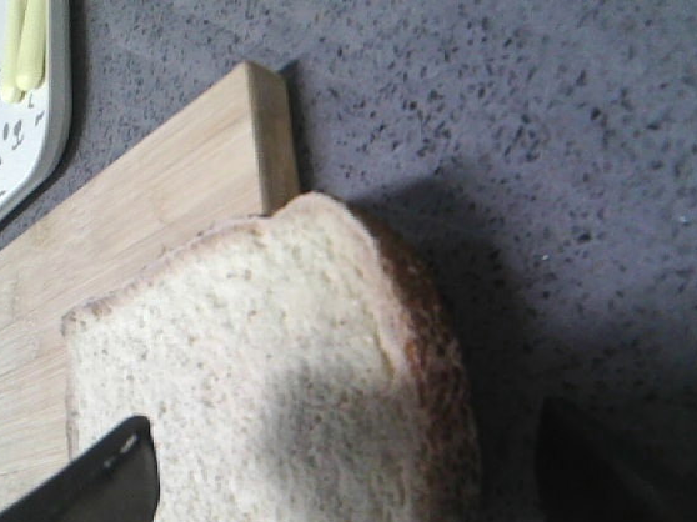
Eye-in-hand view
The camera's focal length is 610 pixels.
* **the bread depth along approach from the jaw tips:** 27mm
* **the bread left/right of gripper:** left
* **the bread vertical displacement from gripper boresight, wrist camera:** up by 8mm
